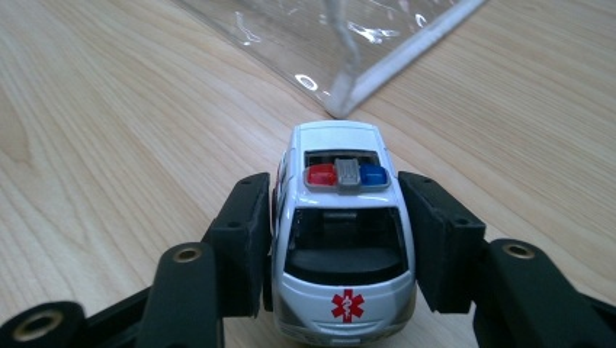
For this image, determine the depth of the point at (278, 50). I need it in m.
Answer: approx. 0.183 metres
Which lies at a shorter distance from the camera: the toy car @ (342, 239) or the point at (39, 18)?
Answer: the toy car @ (342, 239)
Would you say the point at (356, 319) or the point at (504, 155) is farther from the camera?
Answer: the point at (504, 155)
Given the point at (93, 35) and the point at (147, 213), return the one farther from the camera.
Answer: the point at (93, 35)
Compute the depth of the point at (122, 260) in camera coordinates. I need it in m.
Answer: approx. 0.111 metres
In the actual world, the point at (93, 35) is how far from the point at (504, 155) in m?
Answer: approx. 0.232 metres
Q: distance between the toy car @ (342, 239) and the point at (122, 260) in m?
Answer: approx. 0.083 metres
